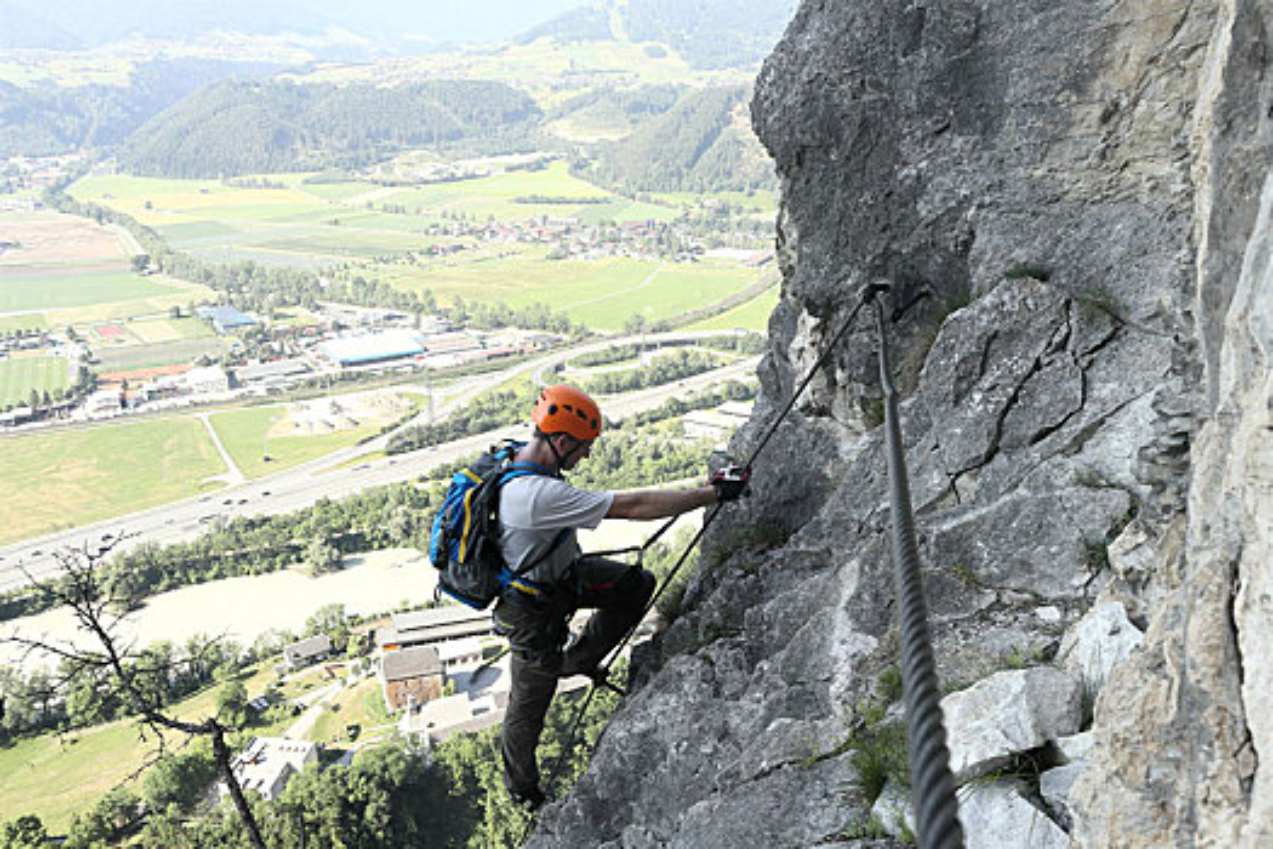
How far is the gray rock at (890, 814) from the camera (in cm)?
375.7
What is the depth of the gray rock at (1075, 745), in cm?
338.0
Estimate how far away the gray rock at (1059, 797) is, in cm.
331.6
